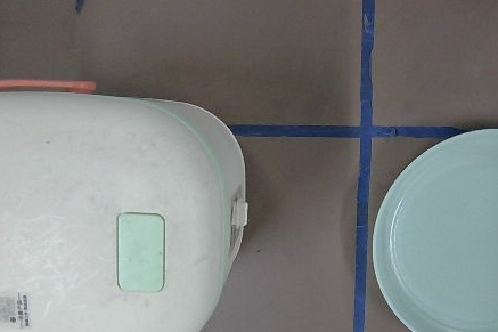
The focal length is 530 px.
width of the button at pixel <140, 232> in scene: 1.0 in
